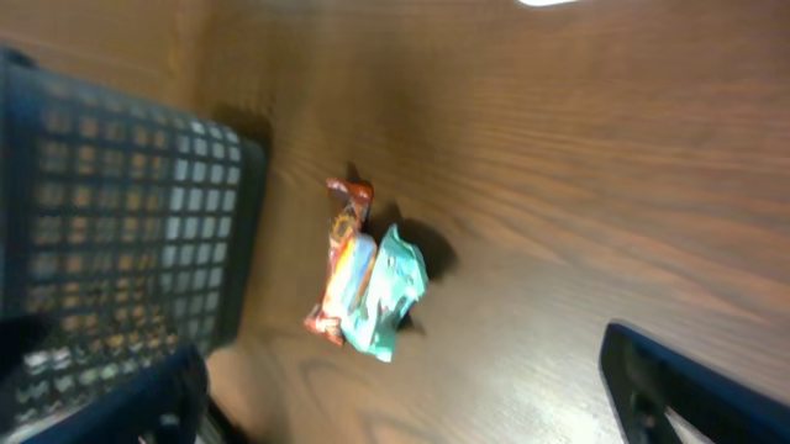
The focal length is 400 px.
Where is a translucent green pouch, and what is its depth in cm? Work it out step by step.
Position in the image: (399, 278)
Opposite edges: (361, 350), (413, 246)
Apparent size = √((413 - 361)² + (350 - 246)²) = 116 px
Actual size ≈ 10.6 cm
Depth = focal length · actual size / apparent size = 400 · 10.6 / 116 = 36.6 cm
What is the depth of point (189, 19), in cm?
77.6
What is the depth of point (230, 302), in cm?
57.5
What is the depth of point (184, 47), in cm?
78.6
